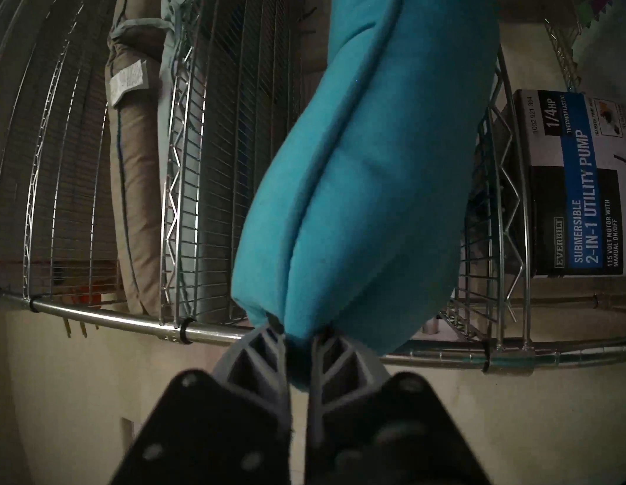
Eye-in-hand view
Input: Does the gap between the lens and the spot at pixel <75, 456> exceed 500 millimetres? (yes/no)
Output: Yes
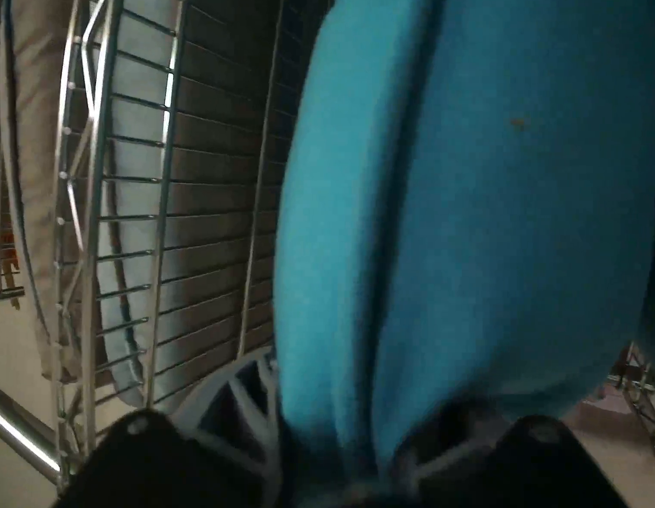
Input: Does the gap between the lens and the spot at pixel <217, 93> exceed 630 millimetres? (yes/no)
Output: No
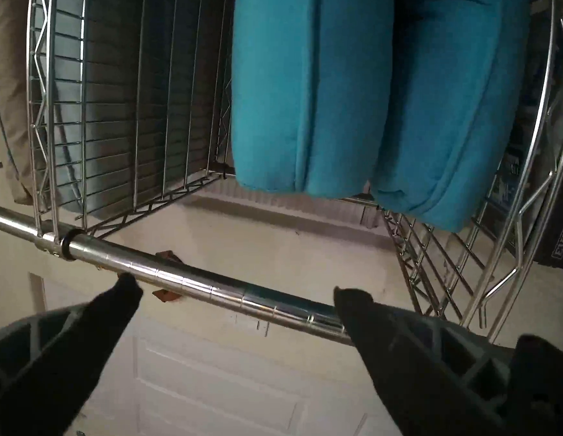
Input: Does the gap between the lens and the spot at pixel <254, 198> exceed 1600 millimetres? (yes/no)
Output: No
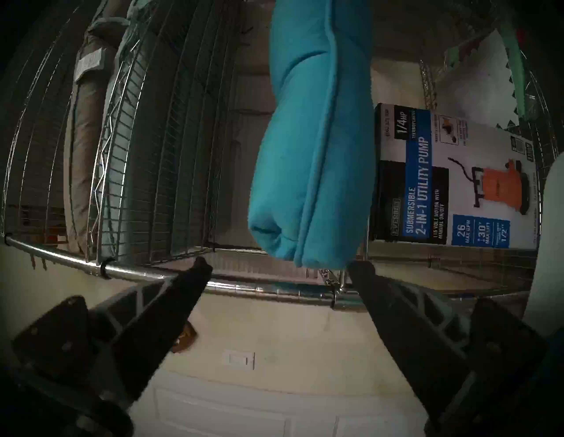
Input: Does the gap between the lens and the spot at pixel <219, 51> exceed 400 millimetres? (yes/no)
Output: Yes
